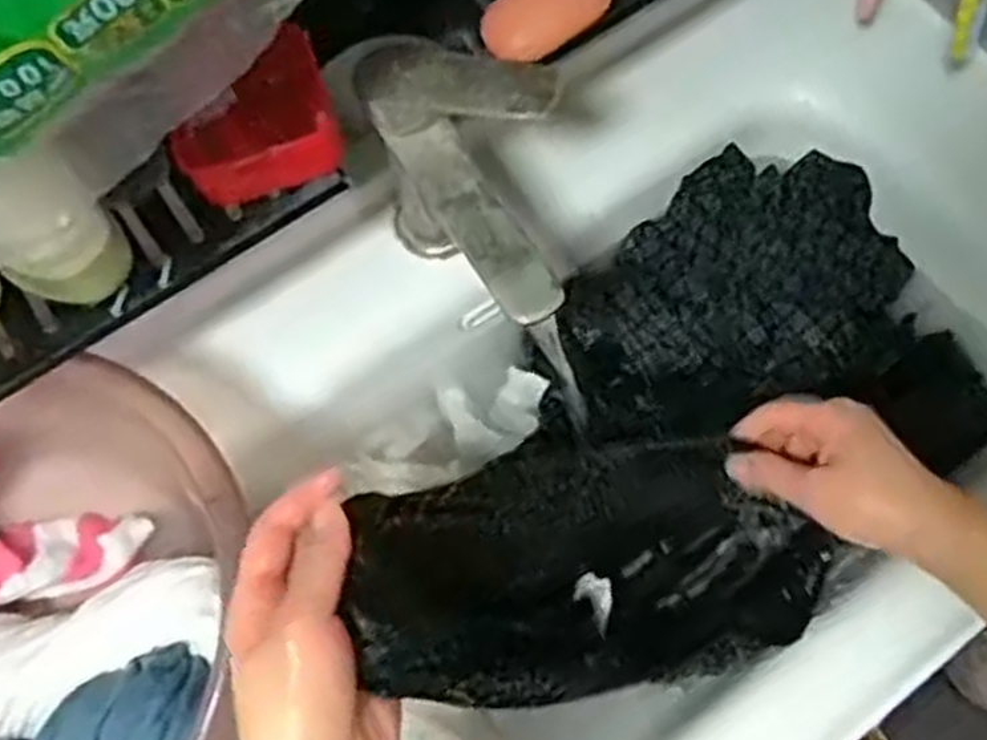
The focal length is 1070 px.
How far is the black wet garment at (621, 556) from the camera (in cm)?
51.9
